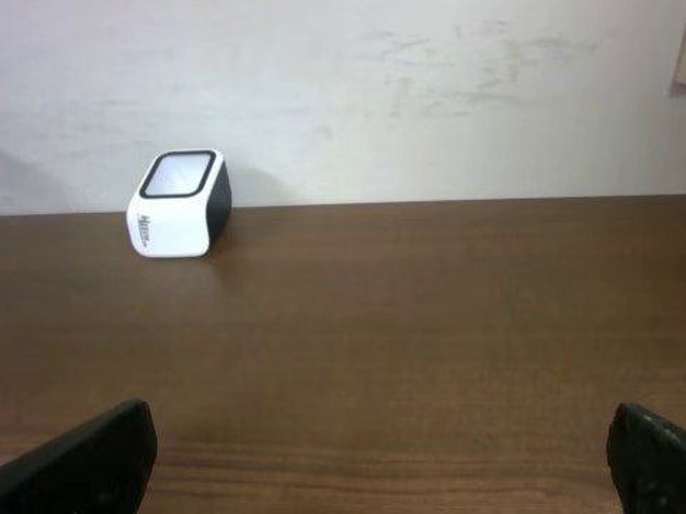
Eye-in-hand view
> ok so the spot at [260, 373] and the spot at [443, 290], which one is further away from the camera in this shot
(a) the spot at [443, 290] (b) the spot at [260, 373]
(a) the spot at [443, 290]
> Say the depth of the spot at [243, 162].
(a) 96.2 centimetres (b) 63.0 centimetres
(b) 63.0 centimetres
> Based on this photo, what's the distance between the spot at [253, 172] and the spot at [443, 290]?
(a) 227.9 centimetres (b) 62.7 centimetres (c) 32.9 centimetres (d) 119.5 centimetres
(c) 32.9 centimetres
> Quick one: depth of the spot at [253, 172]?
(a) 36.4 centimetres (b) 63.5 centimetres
(b) 63.5 centimetres
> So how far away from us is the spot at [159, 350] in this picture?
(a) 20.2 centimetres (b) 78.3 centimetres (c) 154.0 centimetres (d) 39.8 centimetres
(d) 39.8 centimetres
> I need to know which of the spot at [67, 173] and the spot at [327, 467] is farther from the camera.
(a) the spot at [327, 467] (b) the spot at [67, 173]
(b) the spot at [67, 173]
